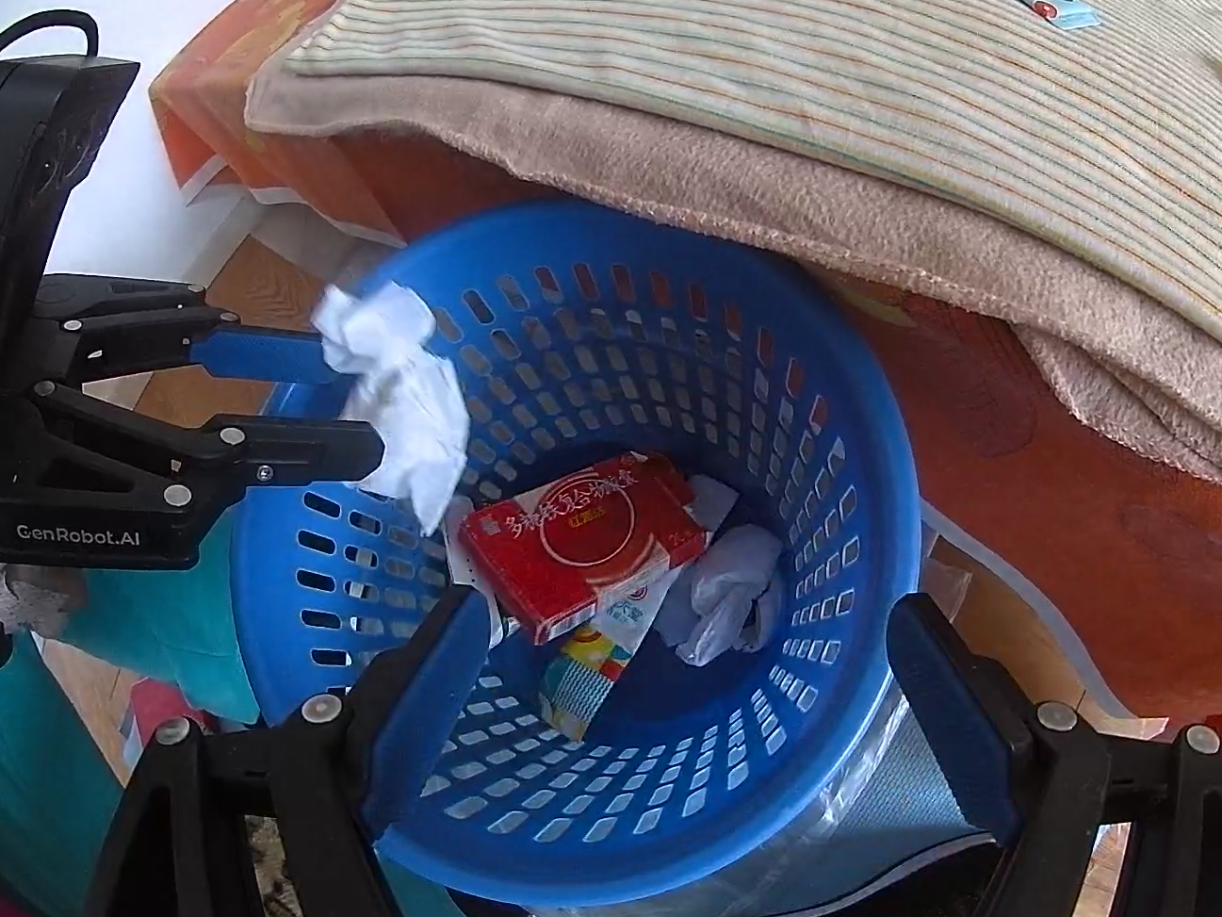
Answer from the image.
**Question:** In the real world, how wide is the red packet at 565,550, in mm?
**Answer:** 78

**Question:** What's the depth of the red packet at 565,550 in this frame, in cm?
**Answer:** 31

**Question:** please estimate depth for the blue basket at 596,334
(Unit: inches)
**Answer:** 11

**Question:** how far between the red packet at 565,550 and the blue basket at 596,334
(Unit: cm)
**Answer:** 12

